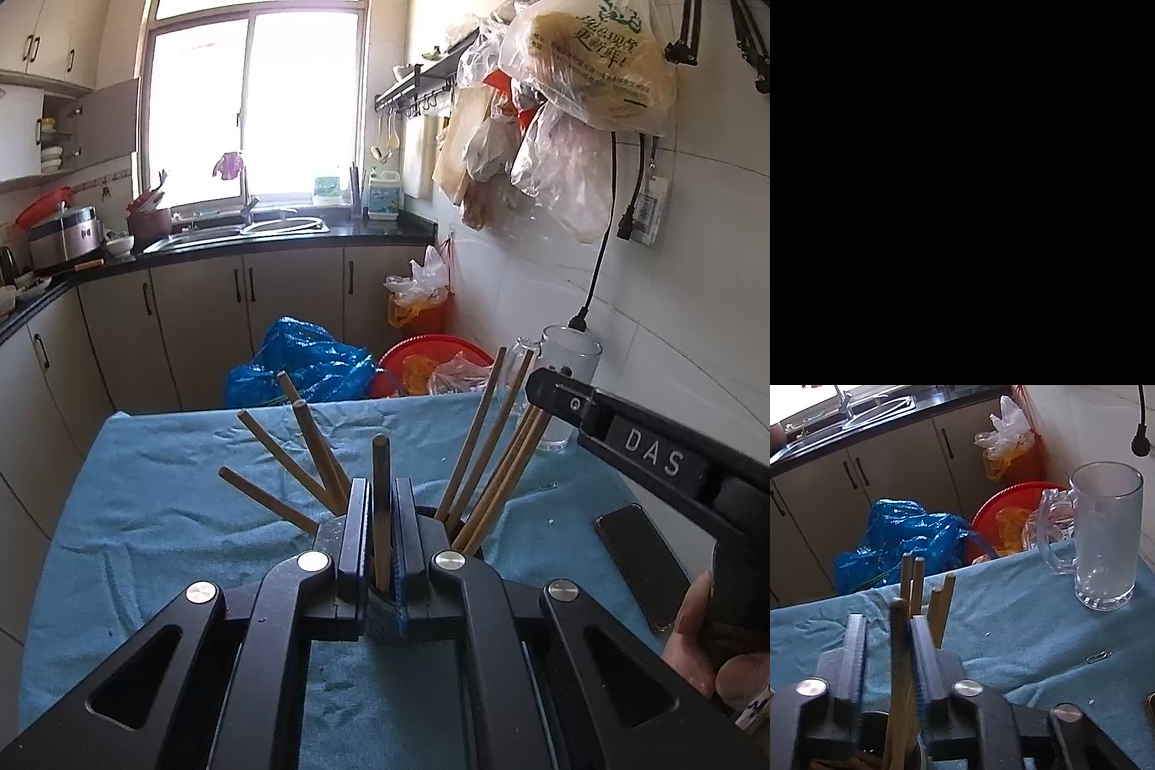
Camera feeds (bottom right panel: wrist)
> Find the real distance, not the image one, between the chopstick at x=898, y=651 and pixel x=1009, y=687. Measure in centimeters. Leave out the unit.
22
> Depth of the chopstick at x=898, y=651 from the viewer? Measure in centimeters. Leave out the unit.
13
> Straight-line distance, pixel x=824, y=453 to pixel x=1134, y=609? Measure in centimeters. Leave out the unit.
123
